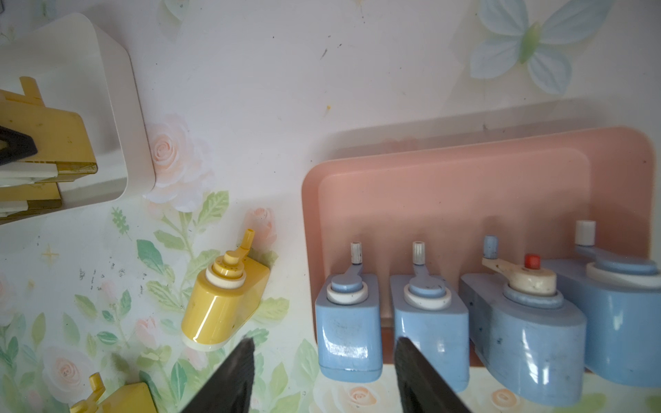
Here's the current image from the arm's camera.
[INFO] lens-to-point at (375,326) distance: 18.1 centimeters
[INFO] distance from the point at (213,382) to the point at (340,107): 23.7 centimeters
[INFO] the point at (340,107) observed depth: 24.4 centimeters
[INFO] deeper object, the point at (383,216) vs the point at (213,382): The point at (383,216)
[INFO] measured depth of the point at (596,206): 20.7 centimeters
